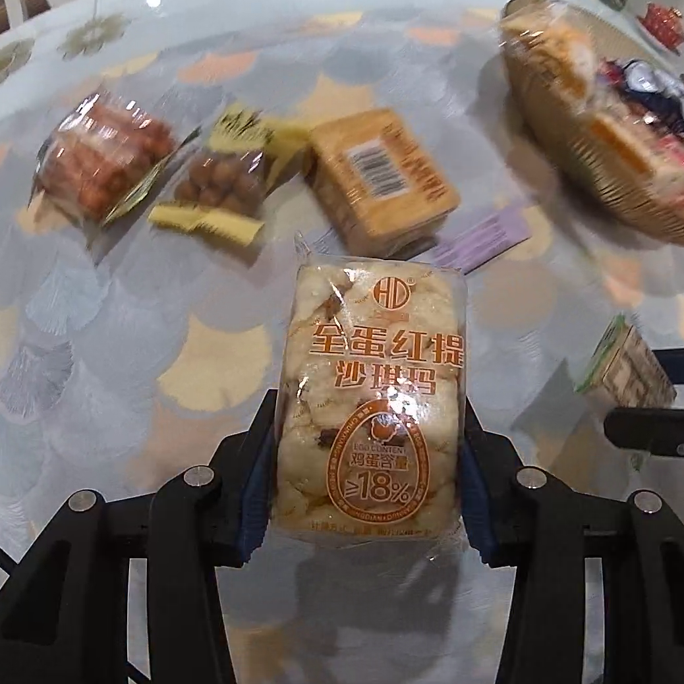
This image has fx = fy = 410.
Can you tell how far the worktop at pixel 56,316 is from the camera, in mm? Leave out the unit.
170
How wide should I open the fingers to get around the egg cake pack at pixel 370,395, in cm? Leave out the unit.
4.4
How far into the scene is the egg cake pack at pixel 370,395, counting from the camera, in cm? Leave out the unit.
9.2
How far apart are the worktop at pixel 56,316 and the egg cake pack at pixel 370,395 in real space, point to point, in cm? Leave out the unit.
18.2
